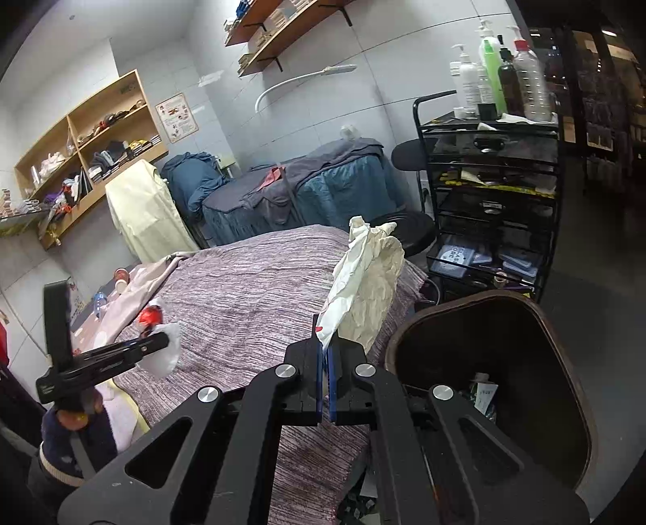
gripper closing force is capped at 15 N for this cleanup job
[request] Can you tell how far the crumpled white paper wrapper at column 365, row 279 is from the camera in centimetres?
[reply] 13.1 centimeters
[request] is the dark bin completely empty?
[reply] no, there are some bits of trash inside it.
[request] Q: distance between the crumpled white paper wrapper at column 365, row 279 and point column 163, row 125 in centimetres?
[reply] 321.4 centimeters
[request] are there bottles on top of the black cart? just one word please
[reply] yes
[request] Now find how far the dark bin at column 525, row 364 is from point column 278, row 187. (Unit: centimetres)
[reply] 89.9 centimeters
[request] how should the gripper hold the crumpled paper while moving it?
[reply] keep a light but steady pinch on it so it doesn't tear or slip out.
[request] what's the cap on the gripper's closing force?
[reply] 15 N
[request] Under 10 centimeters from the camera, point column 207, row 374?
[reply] no
